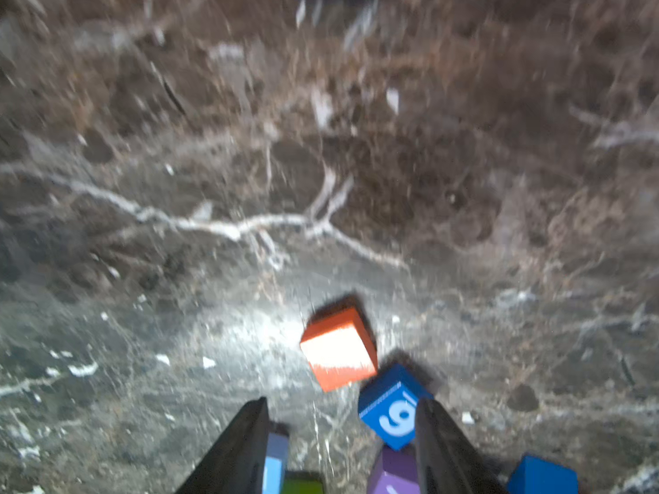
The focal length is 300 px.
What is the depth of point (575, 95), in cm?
12.1
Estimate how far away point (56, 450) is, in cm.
20.8
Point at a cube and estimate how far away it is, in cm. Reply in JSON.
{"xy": [543, 482], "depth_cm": 16.1}
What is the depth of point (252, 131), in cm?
13.8
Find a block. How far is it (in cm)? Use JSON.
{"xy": [337, 346], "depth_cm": 14.4}
